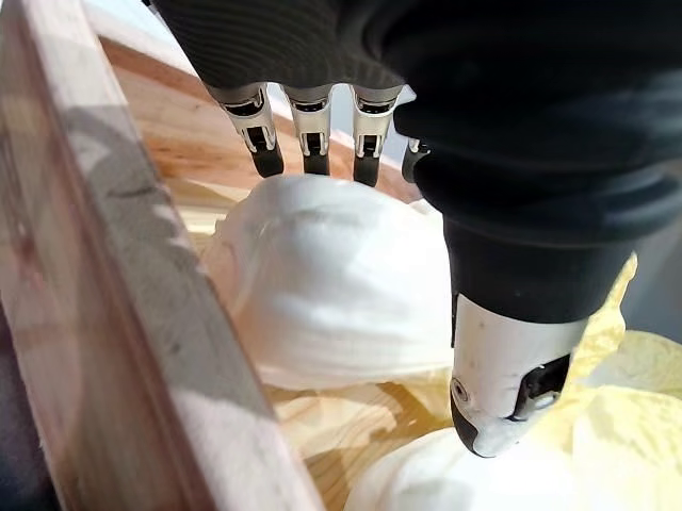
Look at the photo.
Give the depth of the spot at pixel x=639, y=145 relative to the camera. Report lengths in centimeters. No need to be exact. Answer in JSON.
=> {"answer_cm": 4}
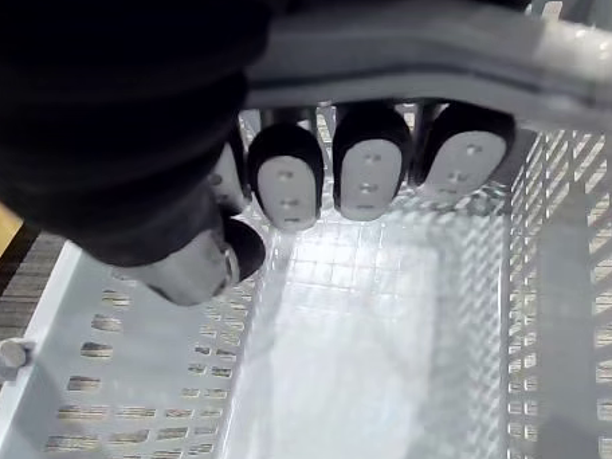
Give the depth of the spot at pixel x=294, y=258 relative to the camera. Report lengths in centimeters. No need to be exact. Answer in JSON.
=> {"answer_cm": 41}
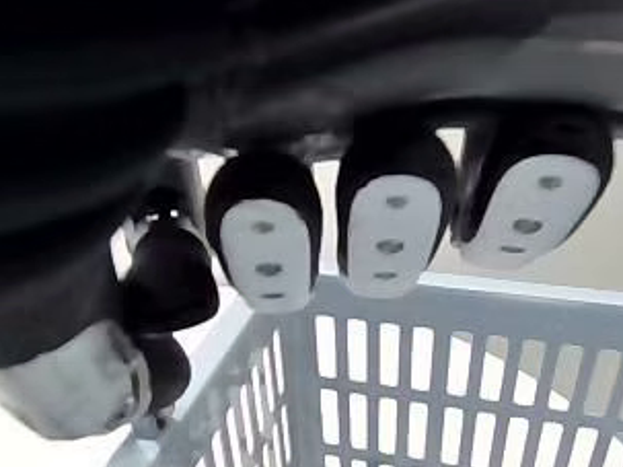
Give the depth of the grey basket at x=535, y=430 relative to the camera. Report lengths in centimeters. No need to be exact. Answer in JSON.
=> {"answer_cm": 26}
